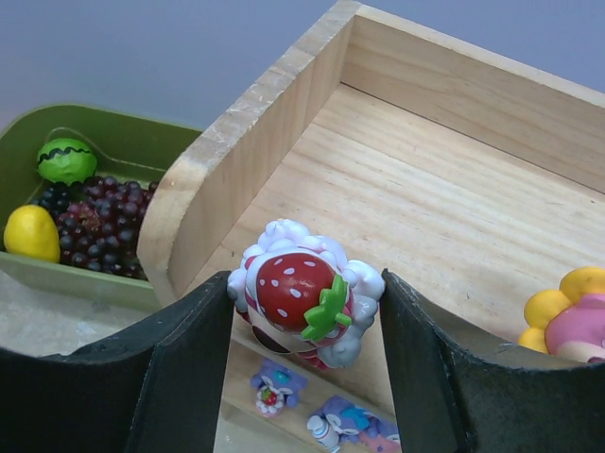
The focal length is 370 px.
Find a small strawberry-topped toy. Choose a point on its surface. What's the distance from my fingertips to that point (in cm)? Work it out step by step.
Where the fingertips would meet: at (306, 277), depth ~ 14.9 cm
Small strawberry-topped toy: at (307, 299), depth ~ 11.3 cm
Forward = object depth - fingertip depth = 11.3 - 14.9 = -3.6 cm
Right of the fingertips ~ 0.1 cm
Down from the fingertips ~ 0.2 cm
Distance = sqrt(forward**2 + right**2 + down**2) = sqrt((-3.6)**2 + 0.1**2 + 0.2**2) = 3.6 cm
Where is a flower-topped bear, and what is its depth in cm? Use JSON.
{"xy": [563, 316], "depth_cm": 13.7}
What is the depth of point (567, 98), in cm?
20.5
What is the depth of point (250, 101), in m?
0.164
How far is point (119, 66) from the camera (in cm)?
52.4
